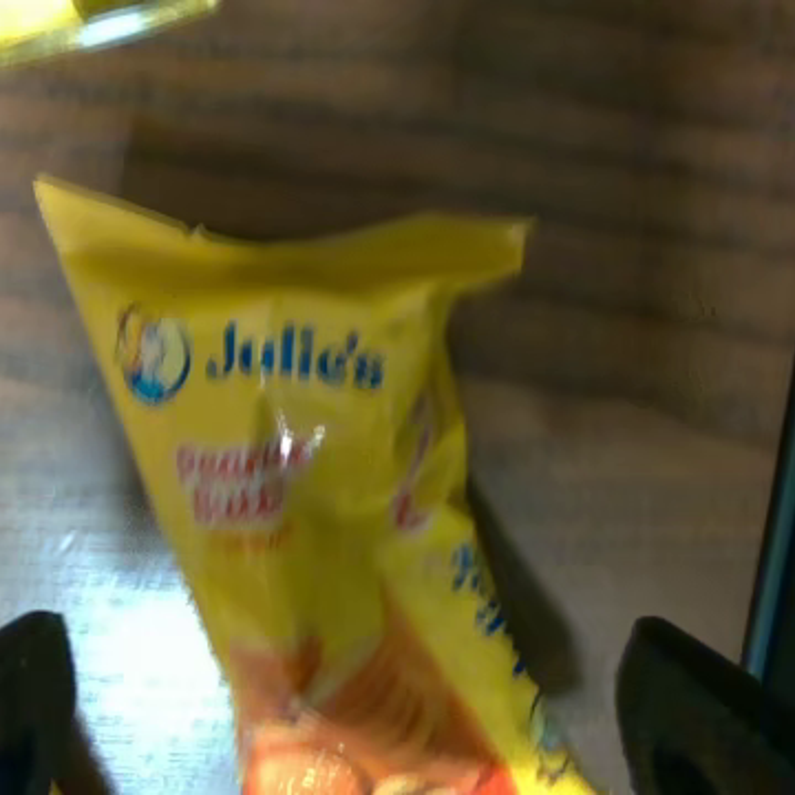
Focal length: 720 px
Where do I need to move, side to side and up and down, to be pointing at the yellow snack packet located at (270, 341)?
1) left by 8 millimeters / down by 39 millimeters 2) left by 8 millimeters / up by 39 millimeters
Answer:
2
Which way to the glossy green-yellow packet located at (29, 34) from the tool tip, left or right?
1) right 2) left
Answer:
2
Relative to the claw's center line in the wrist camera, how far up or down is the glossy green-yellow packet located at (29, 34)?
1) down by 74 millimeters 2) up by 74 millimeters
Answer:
2
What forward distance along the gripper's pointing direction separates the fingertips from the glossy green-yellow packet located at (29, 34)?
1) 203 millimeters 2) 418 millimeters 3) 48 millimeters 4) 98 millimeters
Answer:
3
